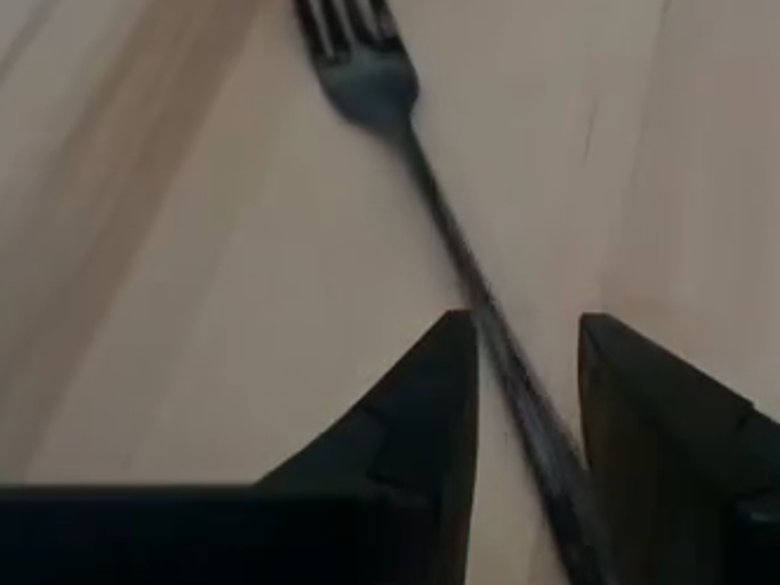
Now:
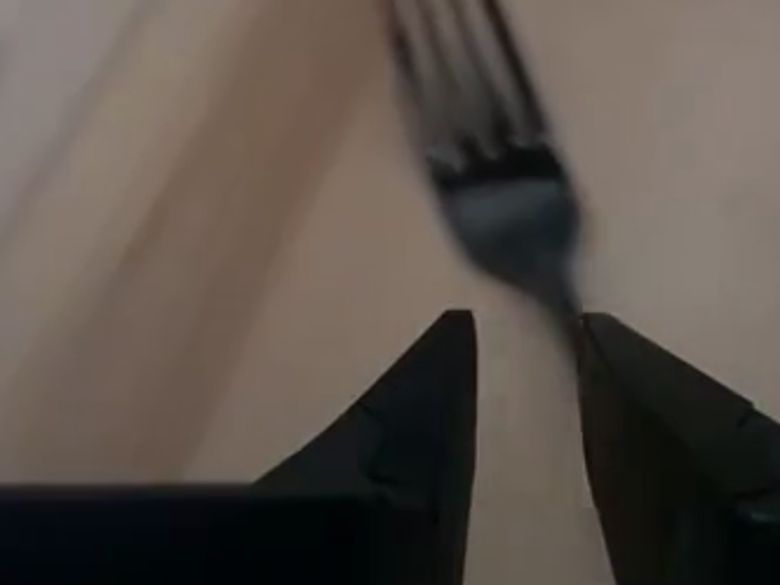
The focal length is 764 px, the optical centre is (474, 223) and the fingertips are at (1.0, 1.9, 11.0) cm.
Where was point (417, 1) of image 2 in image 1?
out of view
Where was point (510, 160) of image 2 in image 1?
[370, 47]
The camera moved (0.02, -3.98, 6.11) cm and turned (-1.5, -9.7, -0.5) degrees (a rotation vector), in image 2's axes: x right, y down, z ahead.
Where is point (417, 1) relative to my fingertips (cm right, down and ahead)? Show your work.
In image 1: out of view, so can't triangulate
Depth ≈ 15.8 cm
Right of the camera = (x - centre x) · depth / focal length = (417 - 474) · 15.8 / 764 = -1.2 cm
Down from the camera = (y - centre y) · depth / focal length = (1 - 223) · 15.8 / 764 = -4.6 cm
Offset = (right, down, depth) - fingertips = (-1.2, -4.6, 15.8) - (1.0, 1.9, 11.0) = (-2.2, -6.5, 4.8) cm
Between the fingers? no
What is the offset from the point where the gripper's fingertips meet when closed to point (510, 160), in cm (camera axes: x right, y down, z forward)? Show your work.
In image 1: (370, 47)
Lens distortion: small
Corrected for the turn = (370, 47) rotated by (1.5, 9.7, 0.5) degrees = (501, 27)
Parallax in y = 27 - 160 = -133 px
Pixels from centre = 27 - 223 = -196 px
Depth = (focal length · move down - pixels from centre · move ahead) / parallax = (764 · (-3.98) - (-196) · 6.11) / (-133) = (-3040.72 - (-1197.56)) / (-133) = -1843.16 / (-133) = 13.9 cm
Right of the camera = (x - centre x) · depth / focal length = (510 - 474) · 13.9 / 764 = 0.7 cm
Down from the camera = (y - centre y) · depth / focal length = (160 - 223) · 13.9 / 764 = -1.1 cm
Offset = (right, down, depth) - fingertips = (0.7, -1.1, 13.9) - (1.0, 1.9, 11.0) = (-0.3, -3.0, 2.9) cm
Between the fingers? no
